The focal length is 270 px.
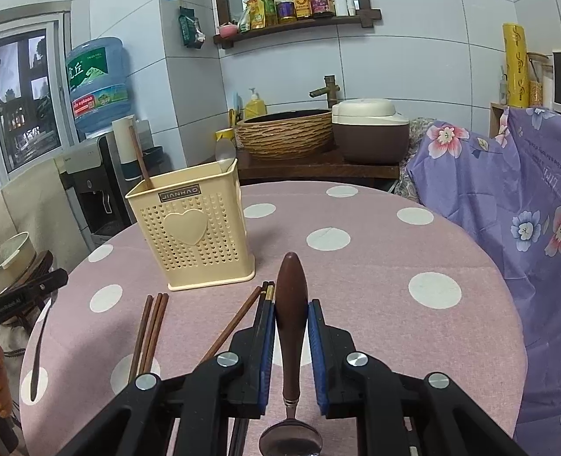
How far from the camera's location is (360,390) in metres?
0.065

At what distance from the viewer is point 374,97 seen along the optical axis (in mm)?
1032

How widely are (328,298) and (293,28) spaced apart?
3.795 ft

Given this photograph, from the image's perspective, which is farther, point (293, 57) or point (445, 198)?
point (293, 57)

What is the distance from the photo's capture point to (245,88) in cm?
118.9

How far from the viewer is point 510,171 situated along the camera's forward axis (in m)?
0.591

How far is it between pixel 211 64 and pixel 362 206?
3.493 feet

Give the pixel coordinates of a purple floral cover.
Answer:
(552, 220)

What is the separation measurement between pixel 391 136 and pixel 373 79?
0.522 meters

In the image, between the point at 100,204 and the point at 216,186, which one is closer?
the point at 216,186

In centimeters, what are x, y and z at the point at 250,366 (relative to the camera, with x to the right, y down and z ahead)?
(-1.0, 4.4, 7.7)

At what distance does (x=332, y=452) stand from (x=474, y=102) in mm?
1313

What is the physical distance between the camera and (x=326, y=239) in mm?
428

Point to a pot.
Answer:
[2, 260]

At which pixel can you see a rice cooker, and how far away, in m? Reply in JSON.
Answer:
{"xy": [369, 129], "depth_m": 0.666}

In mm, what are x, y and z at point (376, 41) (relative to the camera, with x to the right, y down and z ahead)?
(397, -808, 896)

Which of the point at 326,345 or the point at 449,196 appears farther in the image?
the point at 449,196

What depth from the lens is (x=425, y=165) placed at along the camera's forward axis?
668mm

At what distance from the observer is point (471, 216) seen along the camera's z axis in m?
0.610

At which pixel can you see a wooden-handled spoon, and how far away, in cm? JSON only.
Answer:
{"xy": [291, 308], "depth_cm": 11.3}

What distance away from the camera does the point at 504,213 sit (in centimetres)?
58.6
